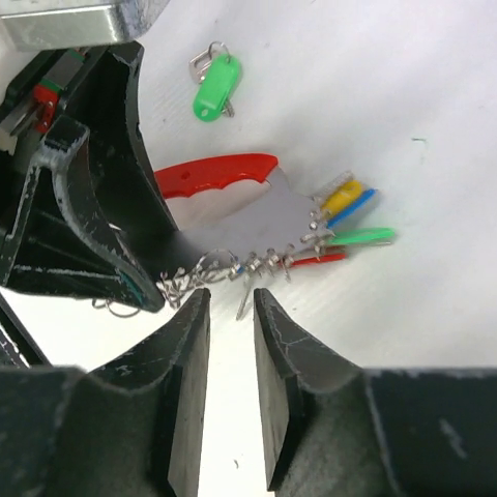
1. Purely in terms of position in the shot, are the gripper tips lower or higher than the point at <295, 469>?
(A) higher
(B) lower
A
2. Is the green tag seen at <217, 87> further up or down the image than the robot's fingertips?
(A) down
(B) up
B
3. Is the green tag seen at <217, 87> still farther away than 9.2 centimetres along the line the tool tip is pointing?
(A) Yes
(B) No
A
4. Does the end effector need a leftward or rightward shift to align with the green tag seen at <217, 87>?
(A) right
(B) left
B
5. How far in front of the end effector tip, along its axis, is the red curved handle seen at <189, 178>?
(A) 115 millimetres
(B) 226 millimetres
A
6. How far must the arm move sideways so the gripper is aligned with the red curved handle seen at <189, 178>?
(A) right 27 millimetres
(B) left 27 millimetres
B
